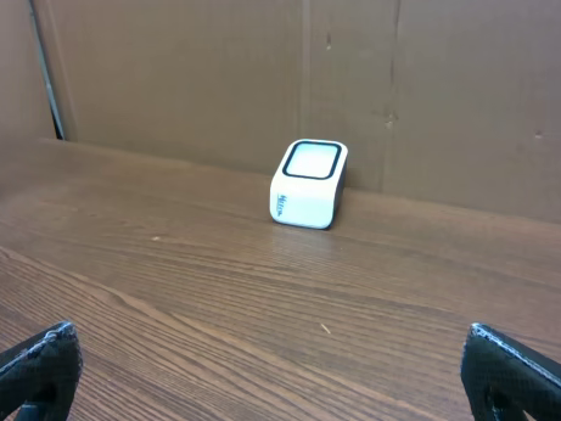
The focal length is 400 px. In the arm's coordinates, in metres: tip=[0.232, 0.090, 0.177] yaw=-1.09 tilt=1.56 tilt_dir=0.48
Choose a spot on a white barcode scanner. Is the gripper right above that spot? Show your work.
White barcode scanner: pixel (306, 187)
Going straight down, the gripper lands: below the image
Error right in the image: about 0.042 m
Error up in the image: about 0.409 m
Image right, in the arm's axes = (cos(yaw), sin(yaw)) = (cos(-1.09), sin(-1.09)) = (0.462, -0.887)
Image up, in the arm's axes = (-sin(yaw), cos(yaw)) = (0.887, 0.462)
Move = error right * image right + error up * image up = 0.042 * (0.462, -0.887) + 0.409 * (0.887, 0.462) = (0.382, 0.152) m
New position = tip + move = (0.232, 0.090) + (0.382, 0.152) = (0.614, 0.242) m
Length of the move = sqrt(0.382^2 + 0.152^2) = 0.411 m
Lined up (within 0.02 m)? 0.411 >= 0.02, so no
